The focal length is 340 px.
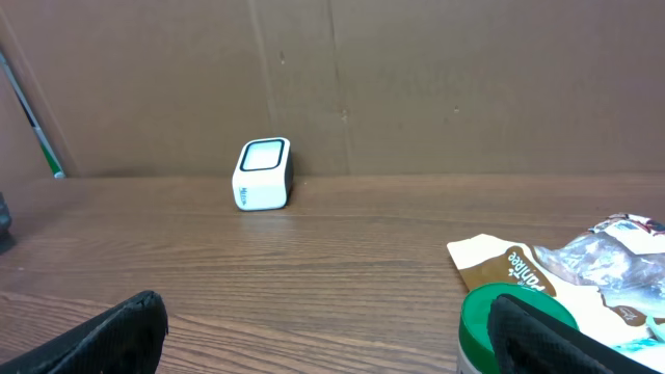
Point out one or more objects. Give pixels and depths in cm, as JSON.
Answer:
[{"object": "jar", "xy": [480, 316], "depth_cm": 21.0}]

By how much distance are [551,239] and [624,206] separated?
13.7cm

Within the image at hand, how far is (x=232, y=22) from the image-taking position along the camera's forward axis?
0.594 m

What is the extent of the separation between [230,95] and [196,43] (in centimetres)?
11.1

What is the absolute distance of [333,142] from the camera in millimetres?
638

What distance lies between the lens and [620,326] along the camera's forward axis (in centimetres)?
26.1

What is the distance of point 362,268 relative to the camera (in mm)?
398

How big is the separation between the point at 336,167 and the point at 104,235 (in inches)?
16.50

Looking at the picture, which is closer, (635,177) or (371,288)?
(371,288)

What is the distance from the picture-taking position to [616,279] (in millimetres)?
306

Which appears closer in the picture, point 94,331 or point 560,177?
point 94,331

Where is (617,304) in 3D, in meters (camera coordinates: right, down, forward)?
(0.245, 0.102, 0.284)

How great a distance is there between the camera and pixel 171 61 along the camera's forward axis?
2.190ft

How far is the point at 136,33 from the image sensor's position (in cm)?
66.5

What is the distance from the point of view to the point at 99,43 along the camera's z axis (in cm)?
70.4

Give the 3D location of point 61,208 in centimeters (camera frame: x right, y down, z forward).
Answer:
(-56.0, 4.7, 69.8)

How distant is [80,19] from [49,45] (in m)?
0.128

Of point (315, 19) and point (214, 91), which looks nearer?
point (315, 19)
